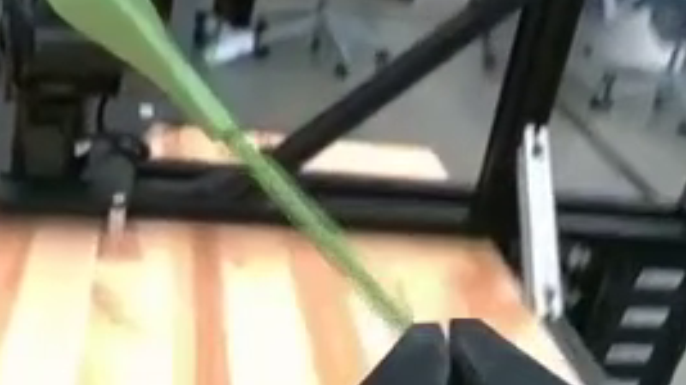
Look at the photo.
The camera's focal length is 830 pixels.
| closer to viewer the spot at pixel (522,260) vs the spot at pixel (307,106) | the spot at pixel (522,260) |
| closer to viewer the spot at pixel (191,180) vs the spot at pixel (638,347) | the spot at pixel (191,180) |
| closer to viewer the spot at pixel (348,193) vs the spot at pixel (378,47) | the spot at pixel (348,193) |
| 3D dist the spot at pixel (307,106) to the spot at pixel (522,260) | 254.6 cm |
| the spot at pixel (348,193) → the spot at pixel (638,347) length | 31.9 cm |
